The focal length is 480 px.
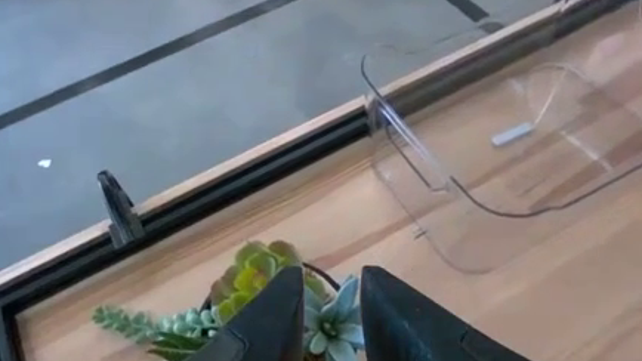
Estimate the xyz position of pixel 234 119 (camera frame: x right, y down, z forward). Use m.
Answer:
(-0.299, -0.209, 1.644)

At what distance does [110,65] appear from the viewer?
6.053ft

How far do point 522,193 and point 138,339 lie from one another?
0.329 metres

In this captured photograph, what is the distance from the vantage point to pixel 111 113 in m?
1.697

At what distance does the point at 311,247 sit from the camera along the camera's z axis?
387 millimetres

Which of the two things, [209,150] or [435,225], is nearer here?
[435,225]

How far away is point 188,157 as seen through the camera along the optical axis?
1.559 metres

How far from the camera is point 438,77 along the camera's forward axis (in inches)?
18.44

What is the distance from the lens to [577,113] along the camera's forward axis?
45.3 cm

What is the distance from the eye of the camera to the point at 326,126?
44.0 cm

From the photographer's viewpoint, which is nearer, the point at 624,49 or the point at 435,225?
the point at 435,225

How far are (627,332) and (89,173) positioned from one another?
1.562 m

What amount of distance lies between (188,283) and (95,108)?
1.565 meters

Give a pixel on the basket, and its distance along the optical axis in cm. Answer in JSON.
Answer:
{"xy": [527, 144], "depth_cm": 43.5}

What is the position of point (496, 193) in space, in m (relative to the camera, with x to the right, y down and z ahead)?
(0.146, 0.011, 0.409)

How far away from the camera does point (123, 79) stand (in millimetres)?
1796

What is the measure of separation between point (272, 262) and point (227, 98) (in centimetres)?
148.6

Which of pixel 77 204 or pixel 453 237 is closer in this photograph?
pixel 453 237

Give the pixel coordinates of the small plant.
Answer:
(259,284)
